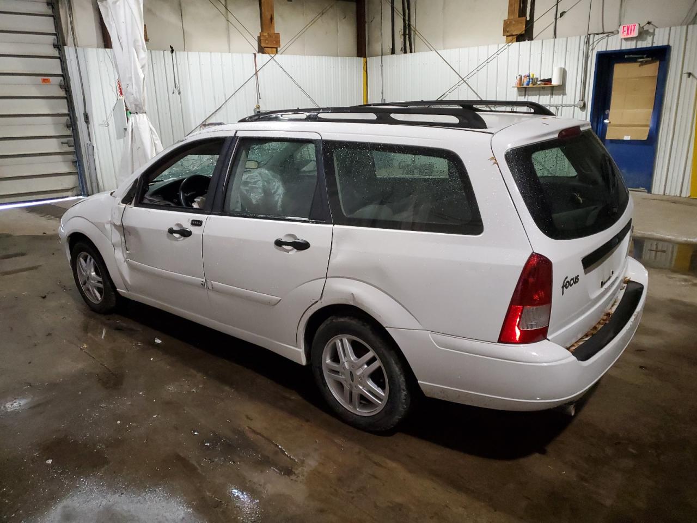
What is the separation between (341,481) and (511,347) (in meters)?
1.01

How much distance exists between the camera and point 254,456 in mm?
2639

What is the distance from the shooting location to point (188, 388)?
3307 mm

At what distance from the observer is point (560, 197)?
2365 millimetres

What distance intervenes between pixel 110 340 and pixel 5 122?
729 centimetres

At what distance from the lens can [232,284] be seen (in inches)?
123

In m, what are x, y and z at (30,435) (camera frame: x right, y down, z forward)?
(-1.74, 0.95, 2.87)

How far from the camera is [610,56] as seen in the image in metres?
9.01

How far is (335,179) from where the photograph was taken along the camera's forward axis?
2.72 m

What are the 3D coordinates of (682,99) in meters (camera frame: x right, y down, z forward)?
(5.35, -2.59, 8.41)

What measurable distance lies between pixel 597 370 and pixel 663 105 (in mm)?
8065

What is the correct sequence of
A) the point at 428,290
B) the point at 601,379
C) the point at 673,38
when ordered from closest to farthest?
the point at 428,290, the point at 601,379, the point at 673,38

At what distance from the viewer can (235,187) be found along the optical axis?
3.17 meters

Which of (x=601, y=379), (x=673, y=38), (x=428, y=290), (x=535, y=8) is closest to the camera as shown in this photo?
(x=428, y=290)

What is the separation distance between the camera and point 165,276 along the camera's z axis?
3.57 m

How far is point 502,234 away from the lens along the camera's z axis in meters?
2.16

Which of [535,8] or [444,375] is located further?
[535,8]

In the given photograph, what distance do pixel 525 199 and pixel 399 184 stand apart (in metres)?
0.62

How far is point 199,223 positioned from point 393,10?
10.6 m

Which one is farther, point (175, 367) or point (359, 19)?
point (359, 19)

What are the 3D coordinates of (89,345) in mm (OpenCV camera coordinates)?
(-1947, 631, 3936)

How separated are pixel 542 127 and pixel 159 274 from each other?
259 cm
